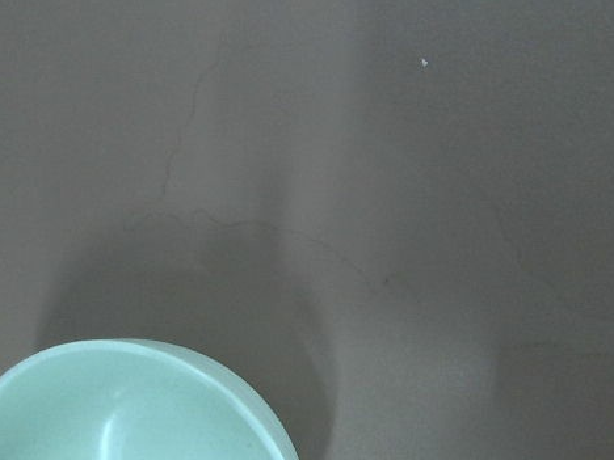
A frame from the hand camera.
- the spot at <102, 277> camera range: 26.1 centimeters.
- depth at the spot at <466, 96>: 22.6 centimeters.
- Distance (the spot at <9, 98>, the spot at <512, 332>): 23.3 centimeters.
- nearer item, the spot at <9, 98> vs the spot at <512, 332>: The spot at <512, 332>.
